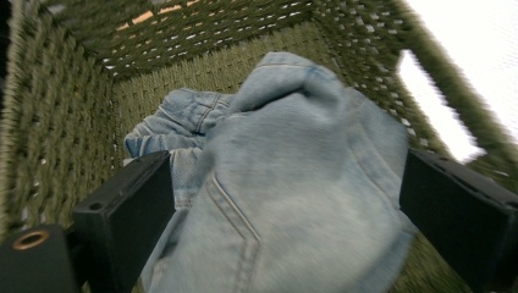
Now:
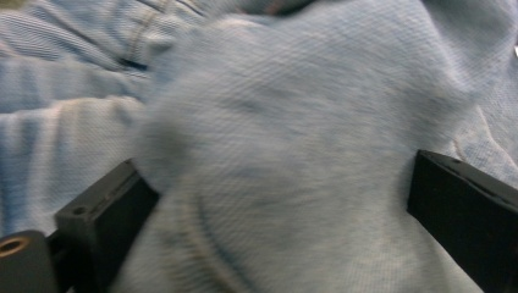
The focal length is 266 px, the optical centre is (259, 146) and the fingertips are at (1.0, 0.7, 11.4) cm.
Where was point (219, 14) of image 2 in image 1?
[231, 112]
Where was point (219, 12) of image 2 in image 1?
[231, 111]
